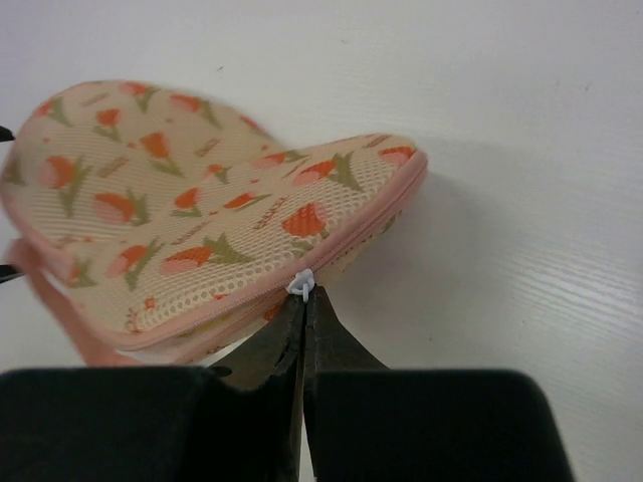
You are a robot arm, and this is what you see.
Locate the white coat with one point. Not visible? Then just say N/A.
N/A
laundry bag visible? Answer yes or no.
yes
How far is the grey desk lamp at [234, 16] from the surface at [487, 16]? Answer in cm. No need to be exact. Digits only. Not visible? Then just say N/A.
N/A
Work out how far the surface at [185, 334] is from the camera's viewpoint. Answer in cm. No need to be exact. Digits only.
14
